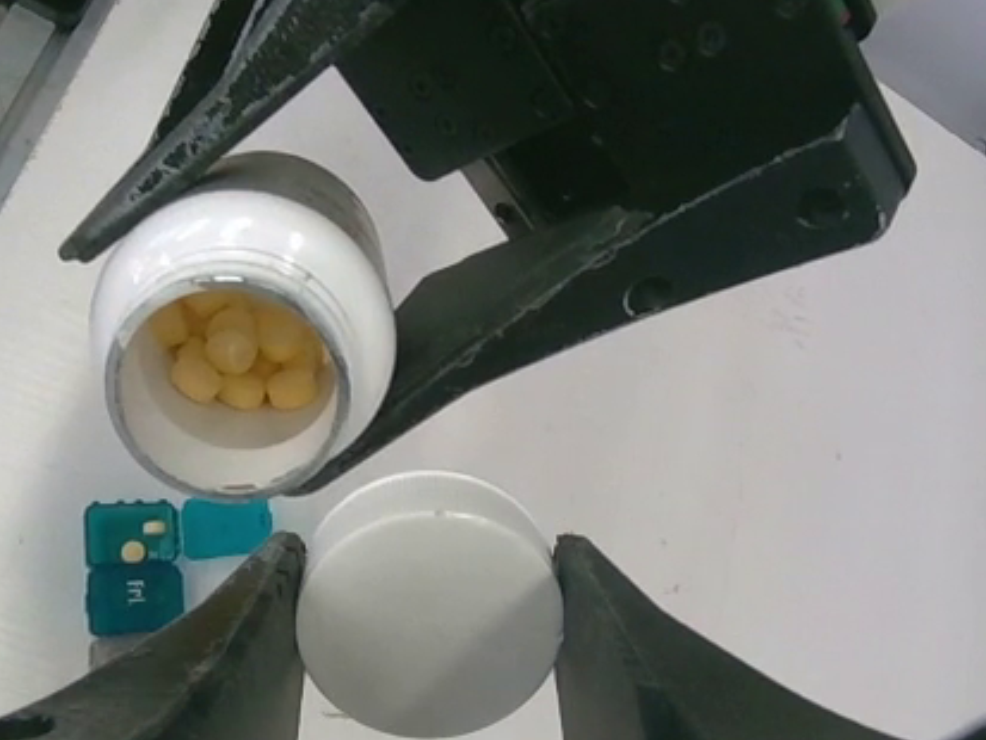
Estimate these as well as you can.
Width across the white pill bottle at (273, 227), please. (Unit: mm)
Probably around 47 mm.
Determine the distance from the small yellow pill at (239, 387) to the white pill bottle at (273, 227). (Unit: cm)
About 2.9 cm apart.
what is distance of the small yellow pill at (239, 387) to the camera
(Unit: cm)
Estimated at 15.7 cm.
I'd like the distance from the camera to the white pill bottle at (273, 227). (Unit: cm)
Estimated at 14.3 cm.
